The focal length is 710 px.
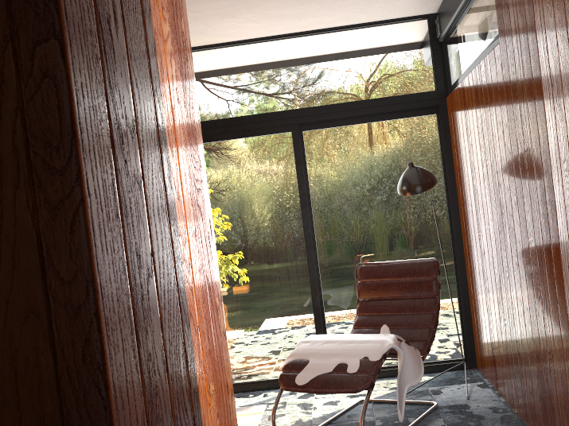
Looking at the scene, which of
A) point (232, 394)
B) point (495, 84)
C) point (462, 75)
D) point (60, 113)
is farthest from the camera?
point (462, 75)

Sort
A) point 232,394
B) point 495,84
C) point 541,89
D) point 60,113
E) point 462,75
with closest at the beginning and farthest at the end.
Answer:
point 60,113 → point 232,394 → point 541,89 → point 495,84 → point 462,75

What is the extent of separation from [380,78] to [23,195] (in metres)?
4.58

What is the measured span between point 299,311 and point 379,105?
63.6 inches

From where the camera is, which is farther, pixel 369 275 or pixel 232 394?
pixel 369 275

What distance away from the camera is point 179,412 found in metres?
1.02

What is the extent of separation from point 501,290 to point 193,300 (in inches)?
122

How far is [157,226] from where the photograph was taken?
1.03 m

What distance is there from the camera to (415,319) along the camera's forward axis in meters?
4.40

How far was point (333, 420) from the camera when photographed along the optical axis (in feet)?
13.8

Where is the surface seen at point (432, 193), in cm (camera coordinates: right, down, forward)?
(108, -14, 515)

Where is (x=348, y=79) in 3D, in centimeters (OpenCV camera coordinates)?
(47, -97, 514)

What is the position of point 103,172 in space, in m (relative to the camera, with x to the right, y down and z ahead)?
(-0.21, -0.05, 0.82)

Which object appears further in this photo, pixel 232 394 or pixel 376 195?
pixel 376 195

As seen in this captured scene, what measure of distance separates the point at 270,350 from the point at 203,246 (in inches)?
156

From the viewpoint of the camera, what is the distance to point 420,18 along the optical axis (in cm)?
509

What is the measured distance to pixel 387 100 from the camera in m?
5.11

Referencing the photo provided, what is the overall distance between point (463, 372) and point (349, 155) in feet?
5.79

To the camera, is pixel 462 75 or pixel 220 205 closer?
pixel 462 75

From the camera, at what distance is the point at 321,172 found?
17.1 feet

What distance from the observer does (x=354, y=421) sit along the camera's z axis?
13.7 feet

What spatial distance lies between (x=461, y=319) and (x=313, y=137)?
5.64 feet

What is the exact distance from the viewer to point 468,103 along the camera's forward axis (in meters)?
4.30
